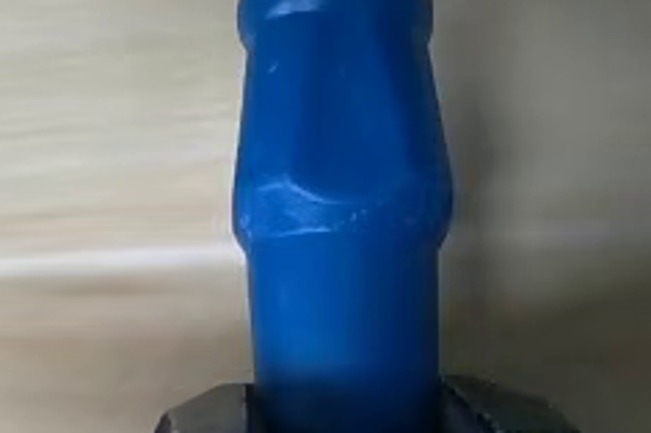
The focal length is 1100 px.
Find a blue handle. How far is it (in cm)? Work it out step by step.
Pixel: (346, 180)
Edges: (261, 401), (438, 398)
Span in pixels = sqrt((438 - 261)^2 + (401 - 398)^2) = 177 px
Actual span: about 1.5 cm
Depth = focal length * actual span / span in pixels = 1100 * 1.5 / 177 = 9.3 cm
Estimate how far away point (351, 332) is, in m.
0.090
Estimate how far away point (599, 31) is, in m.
0.127
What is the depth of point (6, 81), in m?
0.144
